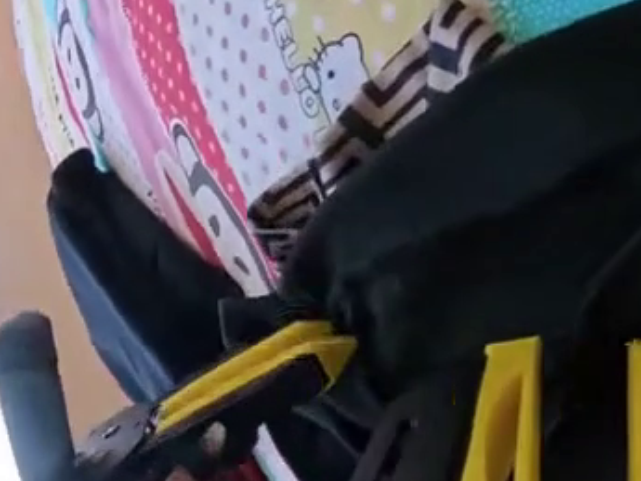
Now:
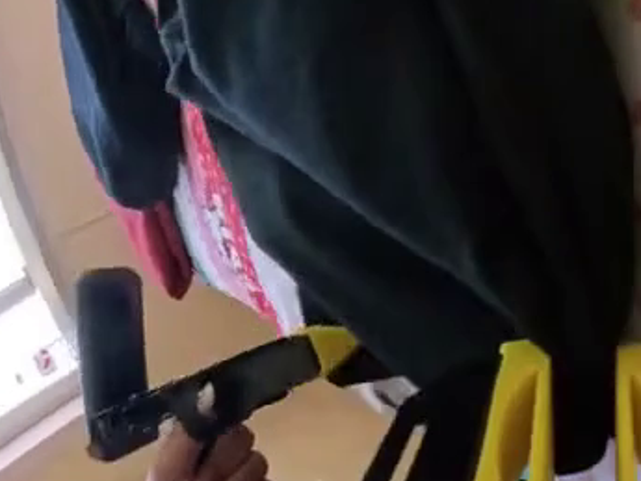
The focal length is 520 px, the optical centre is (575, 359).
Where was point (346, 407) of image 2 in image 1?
out of view
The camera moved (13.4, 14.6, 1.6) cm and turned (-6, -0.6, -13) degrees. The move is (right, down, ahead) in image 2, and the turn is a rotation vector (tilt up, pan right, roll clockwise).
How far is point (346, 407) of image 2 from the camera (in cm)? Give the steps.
In image 1: out of view, so can't triangulate
Depth by eye ≈ 164.5 cm
